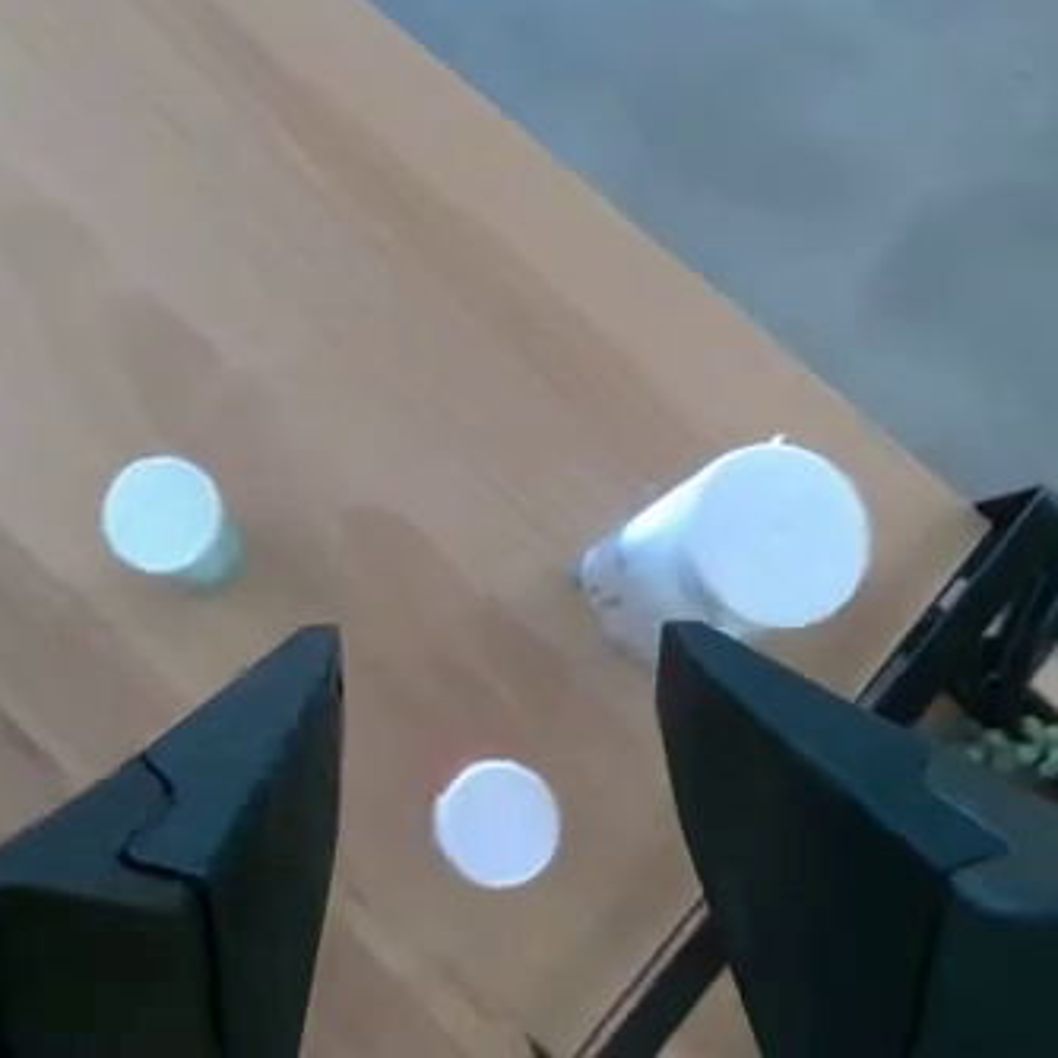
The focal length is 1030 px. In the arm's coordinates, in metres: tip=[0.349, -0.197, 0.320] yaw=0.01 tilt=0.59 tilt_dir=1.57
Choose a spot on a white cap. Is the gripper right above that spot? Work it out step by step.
White cap: pixel (495, 806)
Spot straight below the gripper: (458, 707)
Error right in the picture ≈ 0.005 m
Error up in the picture ≈ -0.022 m
Picture right, in the arm's axes = (cos(yaw), sin(yaw)) = (cos(0.01), sin(0.01)) = (1.000, 0.010)
Picture up, in the arm's axes = (-sin(yaw), cos(yaw)) = (-0.010, 1.000)
Move = error right · picture right + error up · picture up = 0.005 · (1.000, 0.010) + (-0.022) · (-0.010, 1.000) = (0.005, -0.022) m
Goal = tip + move = (0.349, -0.197) + (0.005, -0.022) = (0.354, -0.219) m
Distance to move = √(0.005² + (-0.022)²) = 0.023 m
Lined up (within 0.02 m)? 0.023 ≥ 0.02, so no
